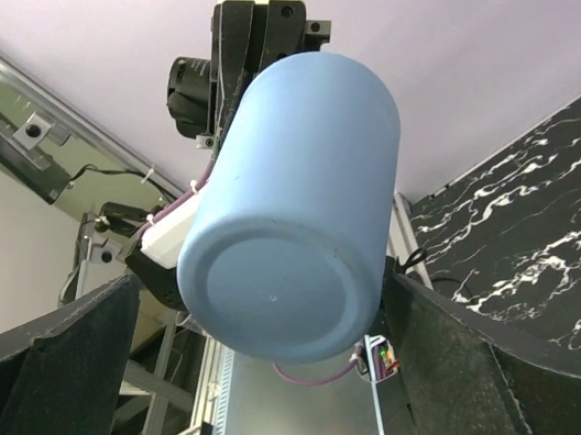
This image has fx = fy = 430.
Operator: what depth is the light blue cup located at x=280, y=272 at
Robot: It's roughly 119 millimetres from the lens.
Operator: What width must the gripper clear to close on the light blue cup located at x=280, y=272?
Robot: 58 millimetres, roughly.
